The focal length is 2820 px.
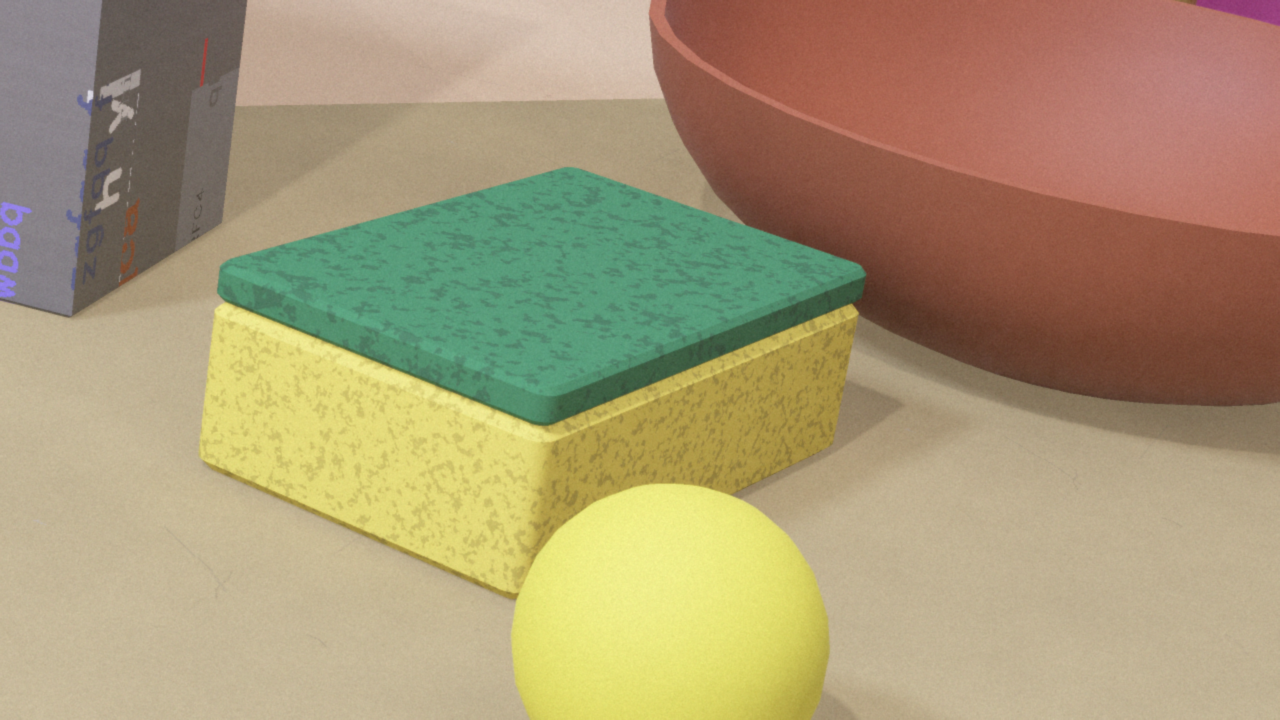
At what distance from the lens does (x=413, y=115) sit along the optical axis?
2.073ft

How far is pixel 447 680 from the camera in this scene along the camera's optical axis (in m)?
0.38

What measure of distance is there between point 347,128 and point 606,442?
22.2 cm

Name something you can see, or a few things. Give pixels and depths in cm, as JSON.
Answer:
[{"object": "sponge", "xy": [521, 365], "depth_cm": 39.8}]

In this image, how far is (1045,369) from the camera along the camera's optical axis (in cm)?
50.0

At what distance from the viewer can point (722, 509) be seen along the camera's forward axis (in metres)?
0.35

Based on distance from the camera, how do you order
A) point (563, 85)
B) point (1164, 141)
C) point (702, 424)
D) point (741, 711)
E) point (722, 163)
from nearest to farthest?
point (741, 711) → point (702, 424) → point (722, 163) → point (1164, 141) → point (563, 85)

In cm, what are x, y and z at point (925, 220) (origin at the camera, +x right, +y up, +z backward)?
(4.8, 2.3, -47.5)

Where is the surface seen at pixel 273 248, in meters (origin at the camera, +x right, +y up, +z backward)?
(-0.056, 0.017, -0.429)

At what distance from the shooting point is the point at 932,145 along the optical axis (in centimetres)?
61.8

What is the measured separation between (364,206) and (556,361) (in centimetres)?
17.1

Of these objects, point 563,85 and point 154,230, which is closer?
point 154,230

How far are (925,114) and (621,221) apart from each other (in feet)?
0.55

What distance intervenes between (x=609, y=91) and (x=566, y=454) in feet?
0.95

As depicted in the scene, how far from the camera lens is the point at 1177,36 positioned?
0.63 m

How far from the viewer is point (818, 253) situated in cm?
47.0

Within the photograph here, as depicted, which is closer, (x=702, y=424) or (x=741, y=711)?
(x=741, y=711)

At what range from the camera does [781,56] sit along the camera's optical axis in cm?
60.3
